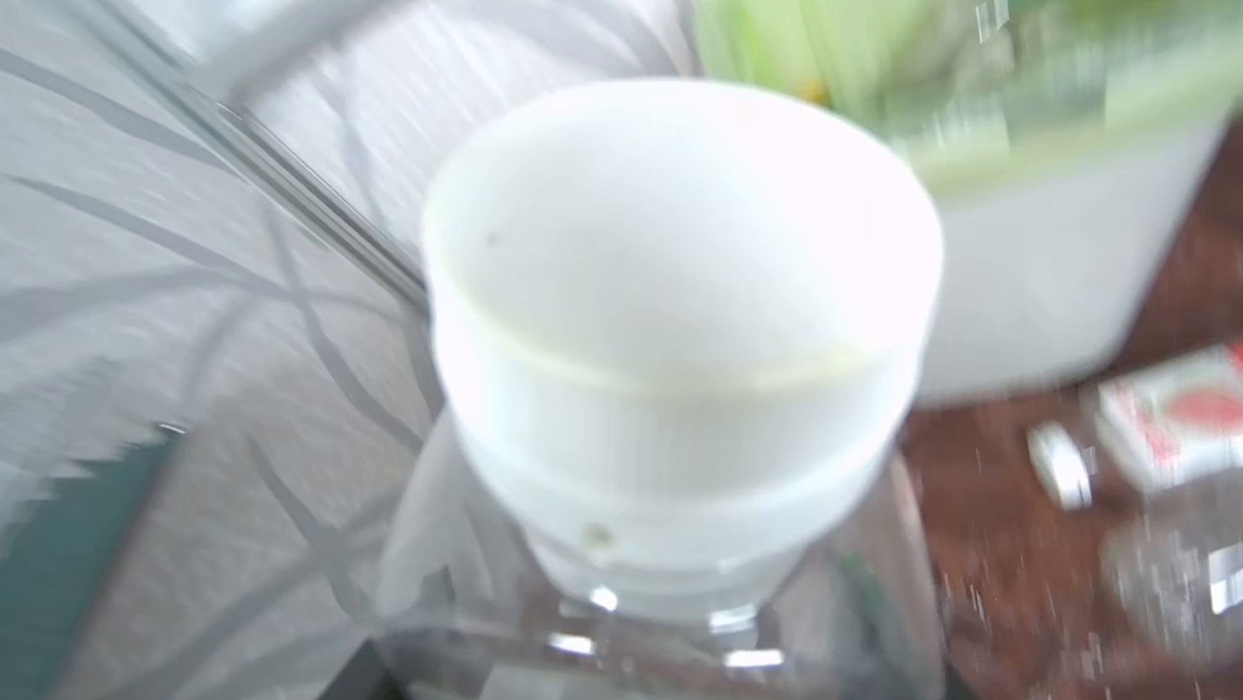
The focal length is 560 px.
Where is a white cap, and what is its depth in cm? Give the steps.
Location: (1054, 453)
Endpoints: (1039, 424), (1081, 508)
Size in pixels = √((1081 − 1039)² + (508 − 424)²) = 94 px
Actual size ≈ 6.3 cm
Depth = focal length × actual size / size in pixels = 560 × 6.3 / 94 = 37.5 cm
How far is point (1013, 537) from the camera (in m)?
0.39
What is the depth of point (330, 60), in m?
0.51
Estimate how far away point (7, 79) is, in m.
0.39
